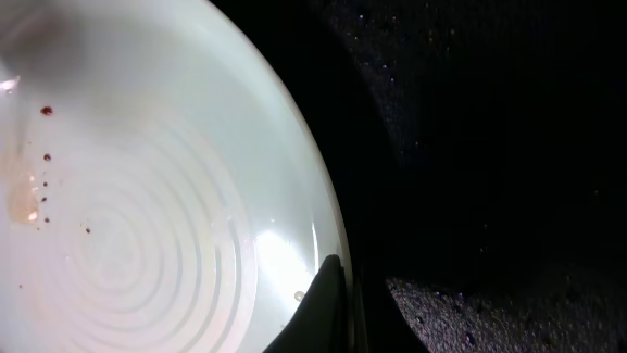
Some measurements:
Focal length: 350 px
Q: how far are the fingertips from the plate at (142, 179)? I need it in metres.
=> 0.075 m
